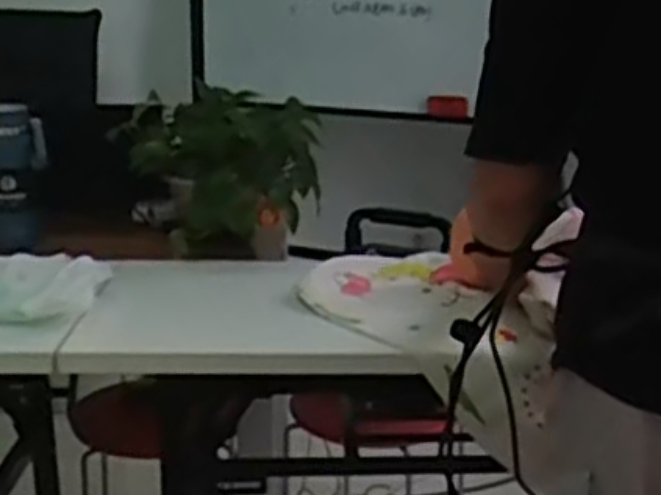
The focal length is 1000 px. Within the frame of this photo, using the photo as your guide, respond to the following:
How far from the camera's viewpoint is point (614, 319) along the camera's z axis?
0.840 metres

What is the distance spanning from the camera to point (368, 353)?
116.7 cm

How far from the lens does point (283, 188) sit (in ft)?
4.937

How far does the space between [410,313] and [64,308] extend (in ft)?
1.407

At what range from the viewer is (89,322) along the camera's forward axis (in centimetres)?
122.0

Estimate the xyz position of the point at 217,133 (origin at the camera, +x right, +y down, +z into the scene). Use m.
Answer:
(-0.170, -0.173, 1.522)

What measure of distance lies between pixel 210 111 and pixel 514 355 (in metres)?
0.643

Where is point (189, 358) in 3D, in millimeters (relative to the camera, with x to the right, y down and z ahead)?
(-168, 132, 1196)

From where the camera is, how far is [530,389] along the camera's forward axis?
1137mm

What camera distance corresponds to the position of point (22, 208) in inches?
62.94

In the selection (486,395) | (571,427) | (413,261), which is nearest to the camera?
(571,427)

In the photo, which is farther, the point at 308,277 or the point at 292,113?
the point at 292,113

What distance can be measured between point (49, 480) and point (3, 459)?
0.193 m

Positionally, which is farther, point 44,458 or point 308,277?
point 44,458

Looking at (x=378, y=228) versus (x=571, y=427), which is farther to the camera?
(x=378, y=228)

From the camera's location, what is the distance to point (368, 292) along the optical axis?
1.352 meters

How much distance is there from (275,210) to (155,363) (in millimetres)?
413

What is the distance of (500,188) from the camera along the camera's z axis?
1.014m

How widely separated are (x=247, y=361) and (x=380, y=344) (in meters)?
0.163

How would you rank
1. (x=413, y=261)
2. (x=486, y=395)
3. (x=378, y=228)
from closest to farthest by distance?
(x=486, y=395) < (x=413, y=261) < (x=378, y=228)

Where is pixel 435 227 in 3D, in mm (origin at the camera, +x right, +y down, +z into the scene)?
(191, -37, 1815)

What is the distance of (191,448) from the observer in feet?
4.596

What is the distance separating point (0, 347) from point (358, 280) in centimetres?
47.7
